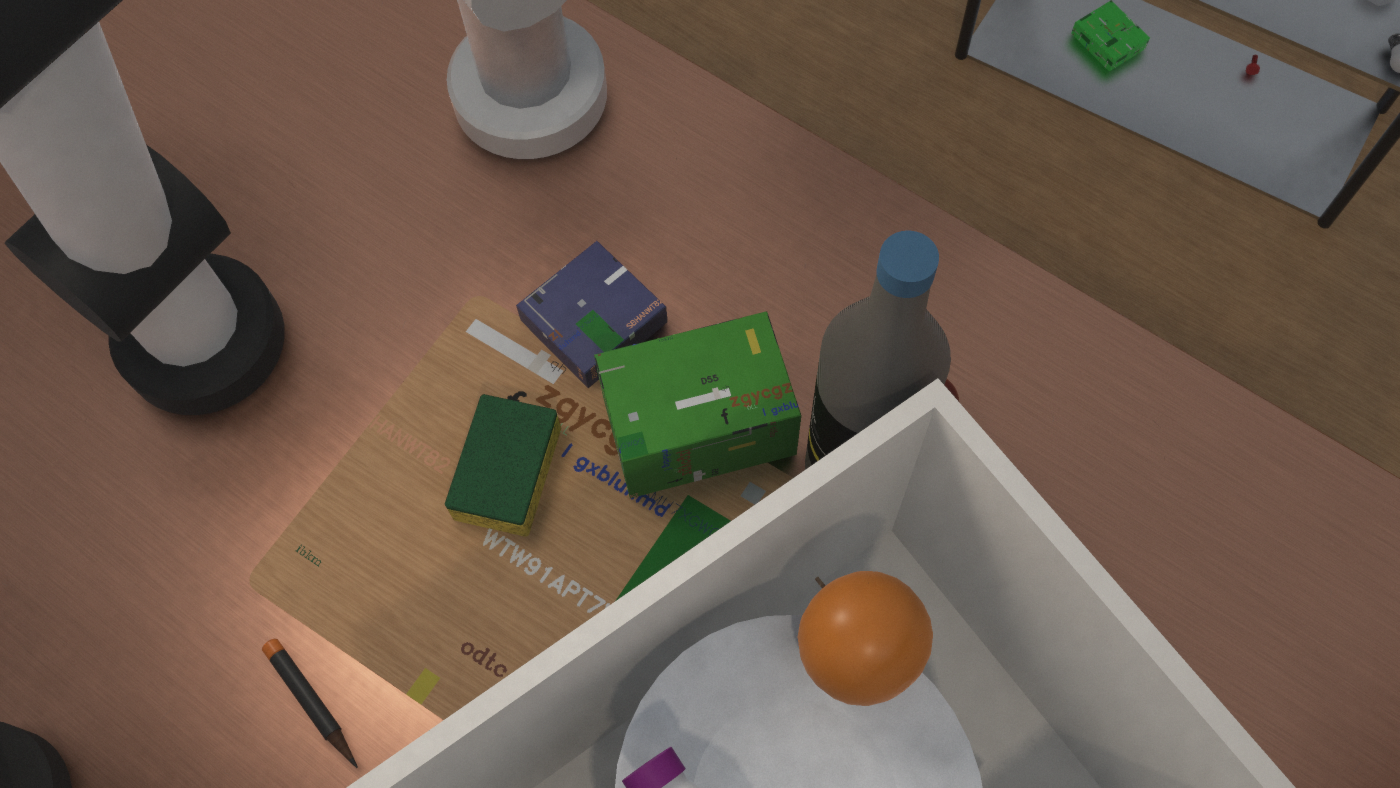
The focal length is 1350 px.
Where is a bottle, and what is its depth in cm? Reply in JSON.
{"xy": [879, 347], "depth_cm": 74.1}
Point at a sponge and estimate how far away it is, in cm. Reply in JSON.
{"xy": [503, 465], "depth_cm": 93.0}
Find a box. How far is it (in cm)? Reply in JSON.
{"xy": [591, 311], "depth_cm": 98.2}
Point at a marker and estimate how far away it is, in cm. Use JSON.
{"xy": [307, 697], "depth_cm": 88.8}
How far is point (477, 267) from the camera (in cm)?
103.1
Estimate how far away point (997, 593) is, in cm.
82.2
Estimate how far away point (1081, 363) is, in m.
0.988
